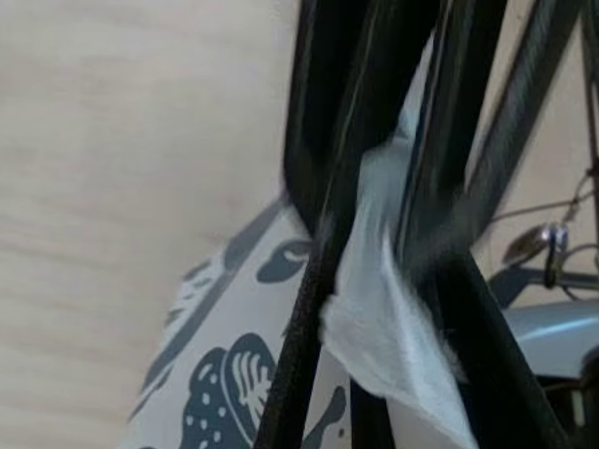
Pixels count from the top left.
Prompt: Could you estimate how far point (234,70) is from the camera?
Response: 13.4 inches

Prompt: Which lies at the greater depth: point (191,15) or point (186,262)?
Response: point (191,15)

Prompt: What's the depth to point (425,135)?
Response: 4.1 inches

Prompt: Depth-wise, point (86,161) or point (455,151): which comes first?
Response: point (455,151)

Prompt: More than 20 inches between the camera and point (209,191)?
Response: no

Prompt: Estimate the distance that separates point (455,151) and point (209,191).
Response: 8.5 inches

Prompt: Point (234,70) from point (191,15), distance?
Response: 1.3 inches

